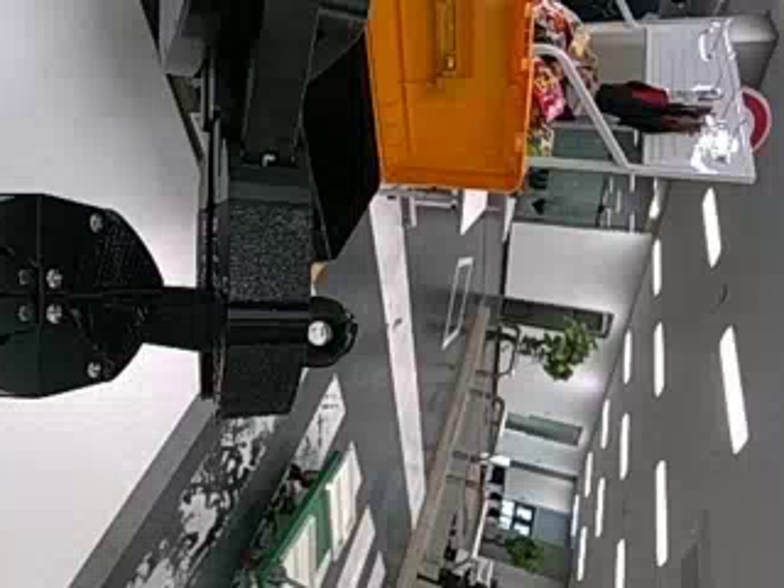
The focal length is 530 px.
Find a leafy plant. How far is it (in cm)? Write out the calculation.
Position in the image: (564, 349)
Opposite edges: (542, 363), (577, 322)
Size in the image = √((577 - 542)² + (363 - 322)²) = 54 px
Actual size ≈ 84.3 cm
Distance from the camera = focal length × actual size / size in the image = 530 × 84.3 / 54 = 827.4 cm
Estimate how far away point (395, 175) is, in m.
0.709
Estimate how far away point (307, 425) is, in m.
2.914
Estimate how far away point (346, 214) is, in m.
0.647
